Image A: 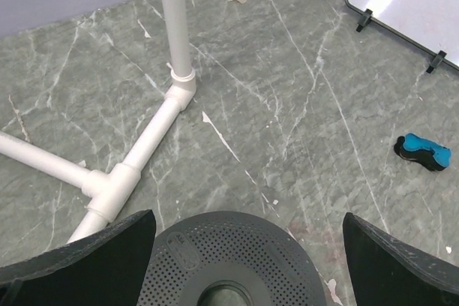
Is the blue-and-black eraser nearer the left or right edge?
Right
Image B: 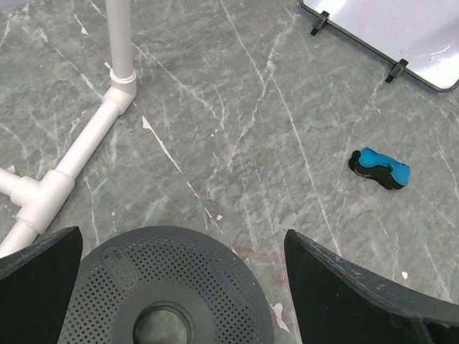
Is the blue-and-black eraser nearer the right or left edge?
Right
